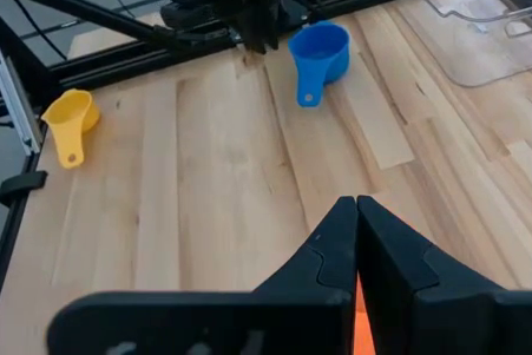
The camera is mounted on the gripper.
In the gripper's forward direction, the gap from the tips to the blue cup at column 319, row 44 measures 18 inches.
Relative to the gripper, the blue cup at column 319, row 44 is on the left.
